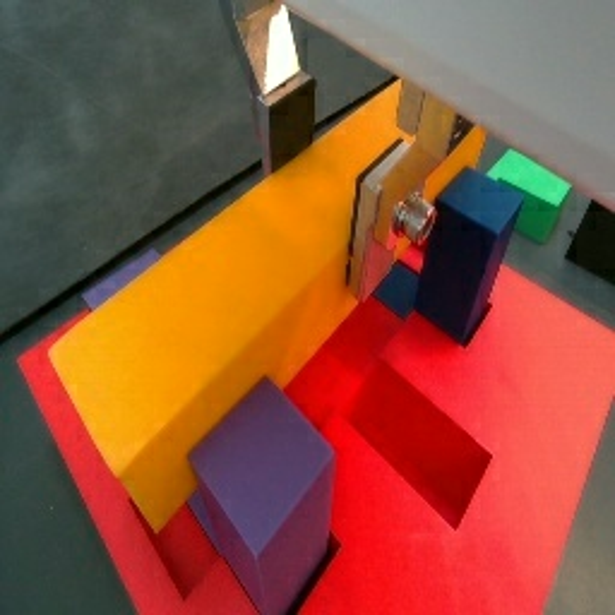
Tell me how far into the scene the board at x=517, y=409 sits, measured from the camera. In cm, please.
Around 17.7 centimeters
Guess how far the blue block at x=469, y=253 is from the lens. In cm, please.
Around 17.2 centimeters
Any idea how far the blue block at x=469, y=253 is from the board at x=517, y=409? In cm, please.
Around 6.1 centimeters
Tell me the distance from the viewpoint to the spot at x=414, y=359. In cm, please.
Around 19.3 centimeters
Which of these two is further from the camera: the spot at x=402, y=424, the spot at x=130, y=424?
The spot at x=402, y=424
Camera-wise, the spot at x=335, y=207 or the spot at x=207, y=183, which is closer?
The spot at x=335, y=207
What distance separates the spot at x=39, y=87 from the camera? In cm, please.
Around 29.3 centimeters
